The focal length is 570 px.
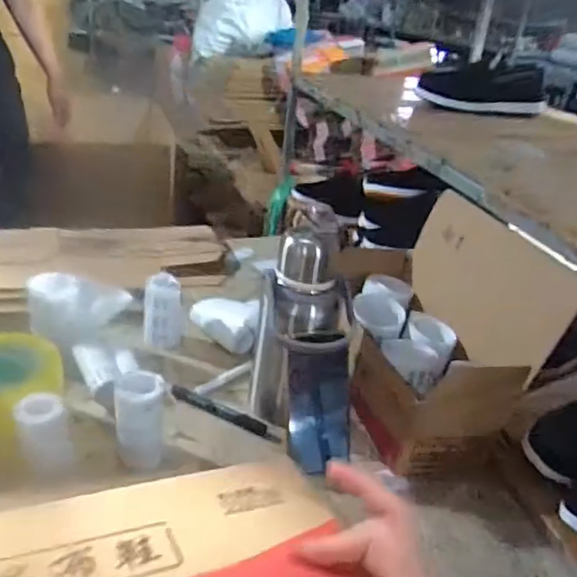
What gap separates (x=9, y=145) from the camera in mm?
1928

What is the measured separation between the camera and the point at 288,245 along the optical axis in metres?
0.64

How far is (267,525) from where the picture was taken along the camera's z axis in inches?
12.47

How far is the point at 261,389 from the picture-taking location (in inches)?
27.89

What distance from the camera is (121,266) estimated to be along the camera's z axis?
3.413ft

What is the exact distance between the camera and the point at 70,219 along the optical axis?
2.38 m

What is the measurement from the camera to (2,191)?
1.95 m

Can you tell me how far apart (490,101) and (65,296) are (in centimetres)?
101.6

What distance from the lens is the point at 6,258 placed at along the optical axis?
100.7 centimetres

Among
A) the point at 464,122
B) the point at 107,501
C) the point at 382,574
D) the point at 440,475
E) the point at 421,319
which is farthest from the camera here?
the point at 464,122

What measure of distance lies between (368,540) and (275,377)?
40.5 cm

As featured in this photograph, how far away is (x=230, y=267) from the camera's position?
1.15 meters

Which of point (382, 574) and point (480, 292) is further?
point (480, 292)

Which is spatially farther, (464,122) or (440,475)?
(464,122)

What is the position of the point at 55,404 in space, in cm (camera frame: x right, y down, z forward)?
(-23.3, 11.6, 56.7)

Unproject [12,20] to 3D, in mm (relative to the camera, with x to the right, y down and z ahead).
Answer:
(-859, -833, 1774)

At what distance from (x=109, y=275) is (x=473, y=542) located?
716 mm

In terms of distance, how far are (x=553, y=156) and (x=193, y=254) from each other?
0.65m

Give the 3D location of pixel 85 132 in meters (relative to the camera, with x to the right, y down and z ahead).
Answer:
(-0.859, -0.658, 2.405)

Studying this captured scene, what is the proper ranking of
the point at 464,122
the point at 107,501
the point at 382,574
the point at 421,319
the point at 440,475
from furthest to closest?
1. the point at 464,122
2. the point at 421,319
3. the point at 440,475
4. the point at 107,501
5. the point at 382,574

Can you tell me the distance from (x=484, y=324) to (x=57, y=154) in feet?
6.27

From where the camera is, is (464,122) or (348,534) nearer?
(348,534)

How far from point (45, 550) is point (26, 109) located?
1975mm
